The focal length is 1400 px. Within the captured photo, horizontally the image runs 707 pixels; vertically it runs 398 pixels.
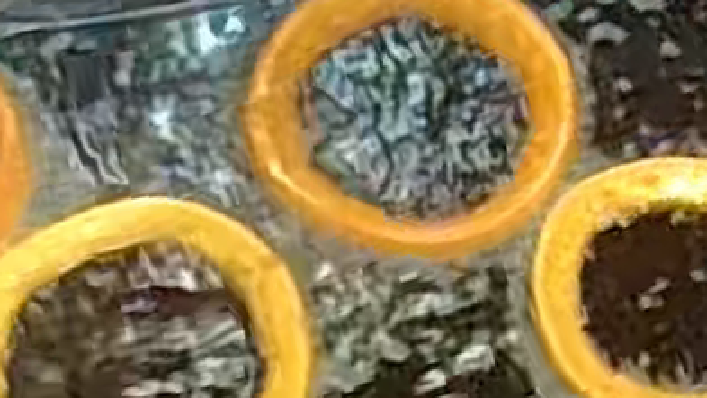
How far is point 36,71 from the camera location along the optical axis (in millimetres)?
742

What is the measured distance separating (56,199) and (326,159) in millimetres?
135

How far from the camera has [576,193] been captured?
691 millimetres

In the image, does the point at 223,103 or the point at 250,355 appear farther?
the point at 223,103

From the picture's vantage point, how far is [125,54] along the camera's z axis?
2.443 feet

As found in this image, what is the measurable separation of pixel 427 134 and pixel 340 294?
104mm

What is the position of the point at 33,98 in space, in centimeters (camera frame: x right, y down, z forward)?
(-16.5, -5.2, 73.3)

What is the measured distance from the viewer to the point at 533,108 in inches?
28.41

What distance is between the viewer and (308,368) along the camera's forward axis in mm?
644

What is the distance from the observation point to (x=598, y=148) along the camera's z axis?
0.708m

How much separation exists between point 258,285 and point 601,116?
0.200 metres

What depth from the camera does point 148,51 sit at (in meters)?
0.746

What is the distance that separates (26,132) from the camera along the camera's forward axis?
2.364 feet

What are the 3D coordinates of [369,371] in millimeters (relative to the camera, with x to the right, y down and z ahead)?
(7, 80, 646)

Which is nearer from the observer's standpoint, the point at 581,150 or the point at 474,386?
the point at 474,386

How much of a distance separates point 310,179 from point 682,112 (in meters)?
0.198

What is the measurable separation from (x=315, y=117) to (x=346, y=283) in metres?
0.099

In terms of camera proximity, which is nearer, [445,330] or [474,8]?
[445,330]

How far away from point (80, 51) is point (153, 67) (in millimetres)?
41

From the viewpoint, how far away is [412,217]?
0.690m

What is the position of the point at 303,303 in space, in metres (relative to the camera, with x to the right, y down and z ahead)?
(-0.024, 0.049, 0.658)
